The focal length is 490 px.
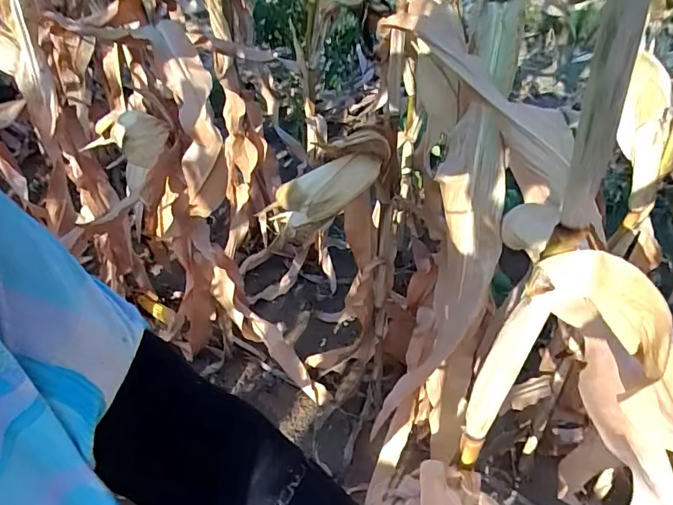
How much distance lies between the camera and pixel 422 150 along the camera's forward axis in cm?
154.4

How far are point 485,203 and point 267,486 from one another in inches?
23.40

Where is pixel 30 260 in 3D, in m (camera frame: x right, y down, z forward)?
(-0.141, 0.004, 0.225)

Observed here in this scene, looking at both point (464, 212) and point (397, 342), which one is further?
point (397, 342)

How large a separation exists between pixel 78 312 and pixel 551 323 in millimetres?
1058

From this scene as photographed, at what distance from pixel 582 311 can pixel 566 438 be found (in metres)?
1.17

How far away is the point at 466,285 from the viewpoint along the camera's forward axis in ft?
2.82

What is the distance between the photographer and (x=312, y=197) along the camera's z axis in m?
0.89

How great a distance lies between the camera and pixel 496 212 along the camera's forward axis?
2.499ft

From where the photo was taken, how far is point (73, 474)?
241mm

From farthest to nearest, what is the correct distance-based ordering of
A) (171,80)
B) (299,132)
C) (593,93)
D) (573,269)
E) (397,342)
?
(299,132), (397,342), (171,80), (573,269), (593,93)

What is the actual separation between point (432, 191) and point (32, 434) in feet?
4.64

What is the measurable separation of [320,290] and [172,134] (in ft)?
3.01

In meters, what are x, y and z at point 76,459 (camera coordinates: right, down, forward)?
(-0.128, 0.102, 0.241)

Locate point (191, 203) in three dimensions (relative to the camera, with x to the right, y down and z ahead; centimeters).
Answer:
(-31.5, -10.6, 106.4)

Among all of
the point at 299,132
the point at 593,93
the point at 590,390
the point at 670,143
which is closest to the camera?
the point at 593,93

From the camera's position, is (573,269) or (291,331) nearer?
(573,269)

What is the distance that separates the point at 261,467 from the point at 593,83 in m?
0.27

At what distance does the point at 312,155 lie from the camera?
170.3 cm

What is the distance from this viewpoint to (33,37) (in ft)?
3.85

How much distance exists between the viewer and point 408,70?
1254 mm

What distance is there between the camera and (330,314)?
1.77 metres

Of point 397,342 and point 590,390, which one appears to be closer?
point 590,390
